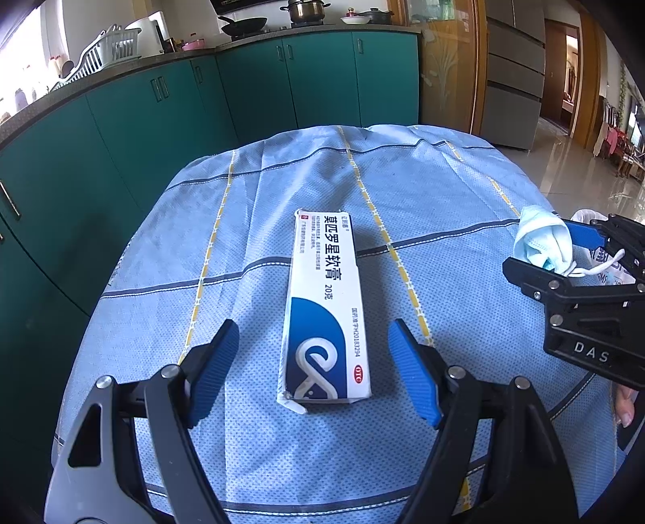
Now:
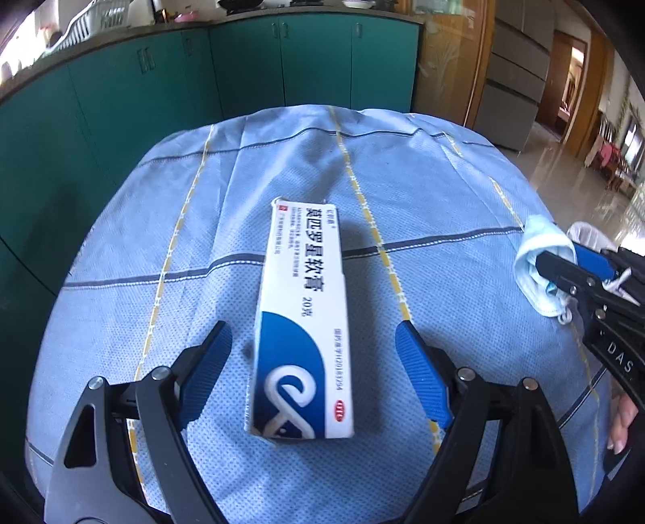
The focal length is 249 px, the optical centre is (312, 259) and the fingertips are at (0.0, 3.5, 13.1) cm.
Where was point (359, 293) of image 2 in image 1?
[372, 283]
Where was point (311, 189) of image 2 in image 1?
[326, 201]
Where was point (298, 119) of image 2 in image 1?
[312, 140]
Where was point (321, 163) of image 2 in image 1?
[334, 178]
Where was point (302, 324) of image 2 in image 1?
[324, 305]
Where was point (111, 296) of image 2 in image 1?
[153, 300]
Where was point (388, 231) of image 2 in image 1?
[395, 232]
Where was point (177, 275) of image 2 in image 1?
[215, 279]
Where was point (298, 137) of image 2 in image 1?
[312, 157]
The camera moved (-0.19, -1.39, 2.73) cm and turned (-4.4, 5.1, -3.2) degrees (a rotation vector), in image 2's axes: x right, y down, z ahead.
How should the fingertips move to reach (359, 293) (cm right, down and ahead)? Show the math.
Match in image 1: (372, 283)
Lens distortion: small
With the camera's turn undone = (372, 283) rotated by (4.4, -5.1, 3.2) degrees = (348, 266)
Disparity in y = 266 - 293 = -27 px
Pixels from centre = 266 - 259 = 7 px
Depth = (focal length × move down - pixels from centre × move ahead) / disparity = (249 × (-1.39) - 7 × 2.73) / (-27) = (-346.11 - 19.11) / (-27) = -365.22 / (-27) = 13.5 cm
Right of the camera = (x - centre x) × depth / focal length = (359 - 312) × 13.5 / 249 = 2.5 cm
Down from the camera = (y - centre y) × depth / focal length = (293 - 259) × 13.5 / 249 = 1.8 cm
Offset = (right, down, depth) - fingertips = (2.5, 1.8, 13.5) - (0.0, 3.5, 13.1) = (2.5, -1.7, 0.4) cm
Between the fingers? maybe
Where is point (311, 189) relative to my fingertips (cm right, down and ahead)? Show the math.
Match in image 1: (326, 201)
Lens distortion: small
With the camera's turn undone = (326, 201) rotated by (4.4, -5.1, 3.2) degrees = (308, 181)
Disparity in y = 181 - 189 = -8 px, too small to triangulate
Estimated depth ≈ 19.0 cm
Right of the camera ≈ -0.1 cm
Down from the camera ≈ -5.5 cm
Offset = (right, down, depth) - fingertips = (-0.1, -5.5, 19.0) - (0.0, 3.5, 13.1) = (-0.1, -9.0, 5.9) cm
Between the fingers? no
